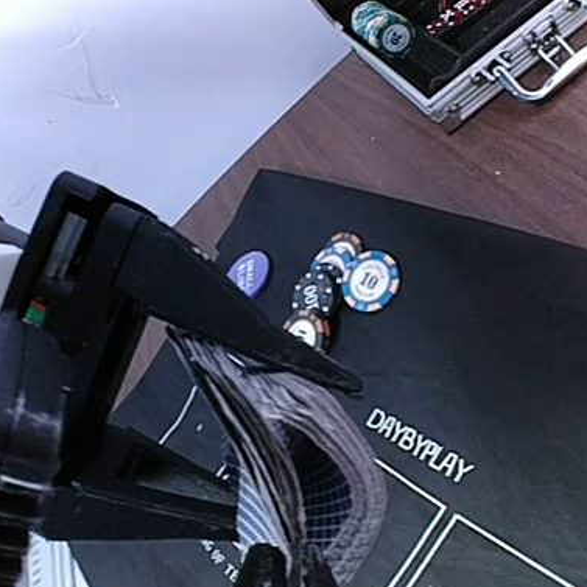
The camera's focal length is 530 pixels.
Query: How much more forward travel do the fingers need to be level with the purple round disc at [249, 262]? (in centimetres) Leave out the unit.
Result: 33.9
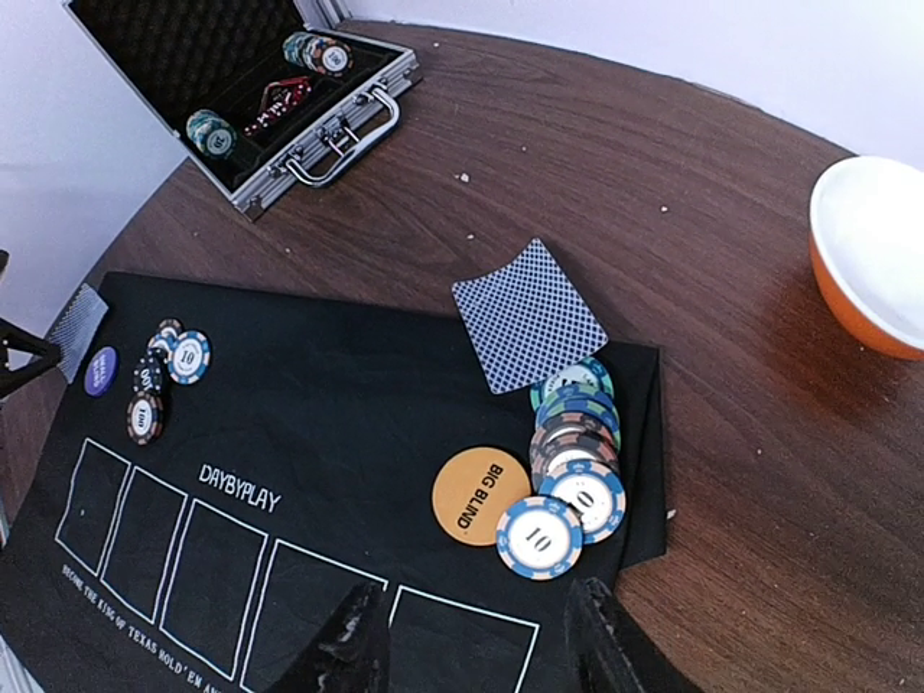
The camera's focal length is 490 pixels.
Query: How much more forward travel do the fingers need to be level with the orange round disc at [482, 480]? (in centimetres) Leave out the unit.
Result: 12.3
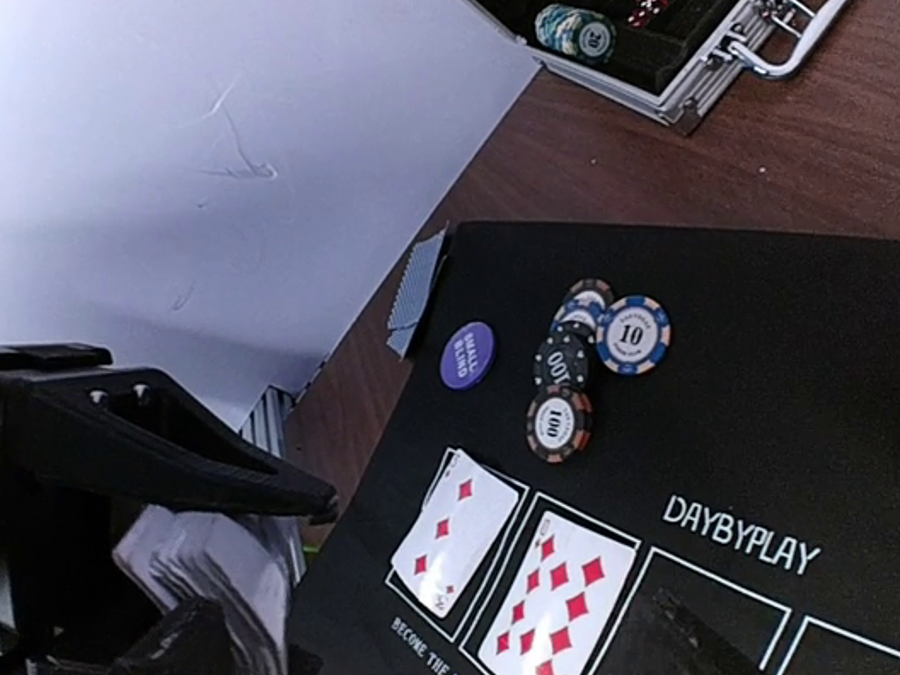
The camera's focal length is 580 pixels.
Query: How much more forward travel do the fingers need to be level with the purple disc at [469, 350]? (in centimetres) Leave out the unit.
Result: 27.2
